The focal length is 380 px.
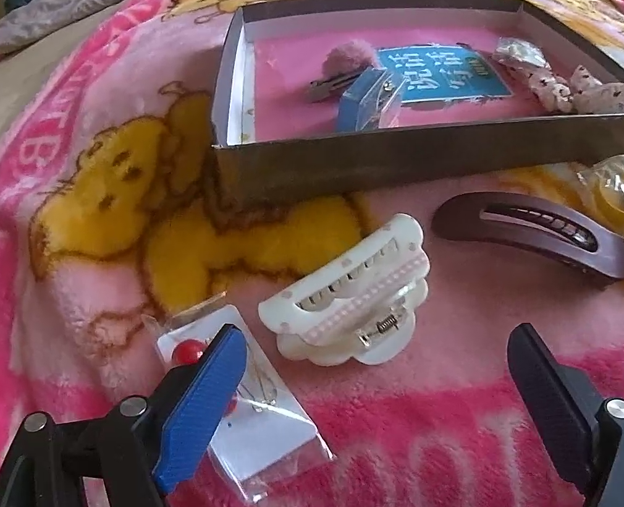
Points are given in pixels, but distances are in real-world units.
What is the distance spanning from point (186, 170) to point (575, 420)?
0.217m

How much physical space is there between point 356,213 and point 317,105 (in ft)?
0.307

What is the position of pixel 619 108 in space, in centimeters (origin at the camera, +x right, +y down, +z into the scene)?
(18.8, -9.0, 16.7)

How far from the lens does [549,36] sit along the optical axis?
277 mm

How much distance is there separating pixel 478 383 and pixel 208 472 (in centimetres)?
11.5

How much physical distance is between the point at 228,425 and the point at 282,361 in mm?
36

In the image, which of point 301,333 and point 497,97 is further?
point 497,97

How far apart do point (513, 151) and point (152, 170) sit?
0.210m

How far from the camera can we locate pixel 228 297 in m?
0.172

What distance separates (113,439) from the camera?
0.216 ft

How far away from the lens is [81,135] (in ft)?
0.877

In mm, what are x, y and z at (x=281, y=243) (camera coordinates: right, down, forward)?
(-15, -5, 185)

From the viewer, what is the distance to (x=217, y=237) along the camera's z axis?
0.619ft

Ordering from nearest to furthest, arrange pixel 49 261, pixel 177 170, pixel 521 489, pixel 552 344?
pixel 521 489, pixel 552 344, pixel 49 261, pixel 177 170

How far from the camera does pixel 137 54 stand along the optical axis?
0.337m

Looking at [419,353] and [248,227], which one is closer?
[419,353]

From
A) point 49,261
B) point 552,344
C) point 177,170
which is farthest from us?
point 177,170

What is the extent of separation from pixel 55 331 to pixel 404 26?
371mm

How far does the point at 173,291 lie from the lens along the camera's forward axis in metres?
0.174

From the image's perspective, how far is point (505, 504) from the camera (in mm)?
114

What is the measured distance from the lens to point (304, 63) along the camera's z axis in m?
0.277

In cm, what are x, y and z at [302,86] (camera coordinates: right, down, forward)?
(-1.0, -12.0, 25.7)

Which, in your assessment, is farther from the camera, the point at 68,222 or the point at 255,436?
the point at 68,222
